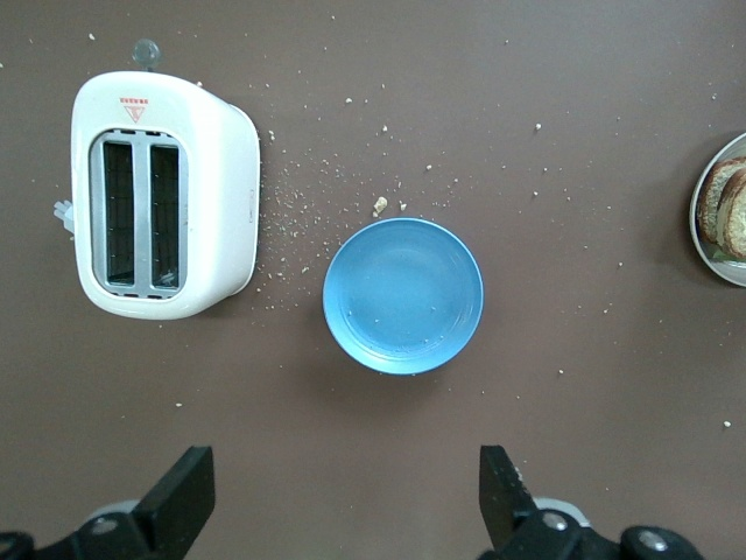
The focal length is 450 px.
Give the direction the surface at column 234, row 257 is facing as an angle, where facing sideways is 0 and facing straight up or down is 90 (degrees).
~1°
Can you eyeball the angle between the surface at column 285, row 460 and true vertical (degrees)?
~90°
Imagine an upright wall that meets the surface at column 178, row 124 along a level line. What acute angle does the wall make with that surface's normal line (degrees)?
~1°
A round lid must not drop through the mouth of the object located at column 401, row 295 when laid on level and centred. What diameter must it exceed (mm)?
~184 mm
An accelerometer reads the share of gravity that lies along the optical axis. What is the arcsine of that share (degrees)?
~80°
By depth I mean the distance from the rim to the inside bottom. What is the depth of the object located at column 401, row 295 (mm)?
~21 mm
